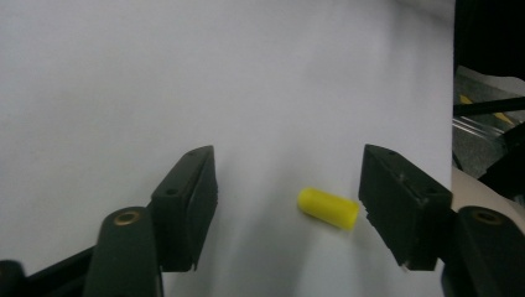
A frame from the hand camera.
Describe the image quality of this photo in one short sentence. The image is somewhat soft and grainy, with dim, fairly even lighting.
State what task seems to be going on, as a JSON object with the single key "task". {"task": "picking up or putting down a small yellow cylinder with the gripper"}
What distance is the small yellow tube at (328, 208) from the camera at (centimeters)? approximately 11.5 cm
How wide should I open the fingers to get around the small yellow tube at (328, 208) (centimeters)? approximately 1.2 cm
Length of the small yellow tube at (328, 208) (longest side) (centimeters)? approximately 2.5 cm
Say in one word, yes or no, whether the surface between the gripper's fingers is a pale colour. Yes
